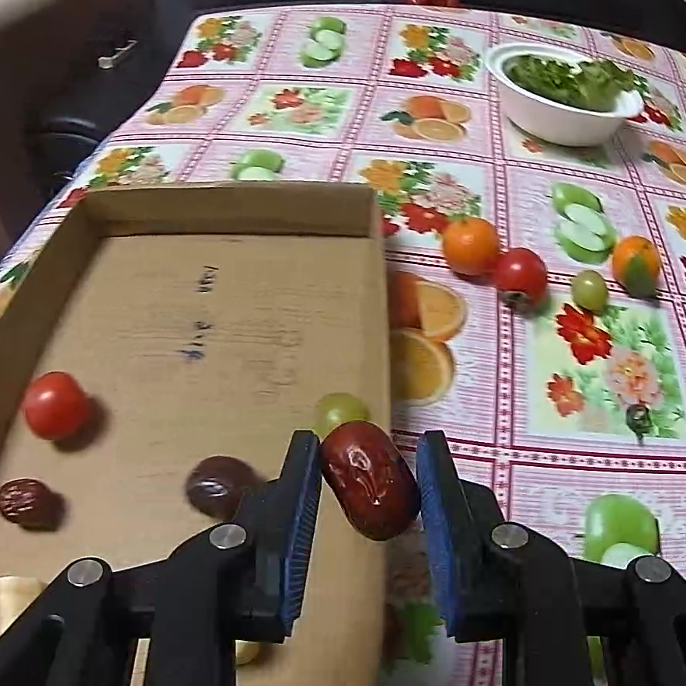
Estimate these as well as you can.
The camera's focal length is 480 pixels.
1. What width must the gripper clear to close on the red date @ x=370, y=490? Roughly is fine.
2 cm
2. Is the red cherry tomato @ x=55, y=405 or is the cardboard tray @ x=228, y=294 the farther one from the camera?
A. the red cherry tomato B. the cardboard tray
B. the cardboard tray
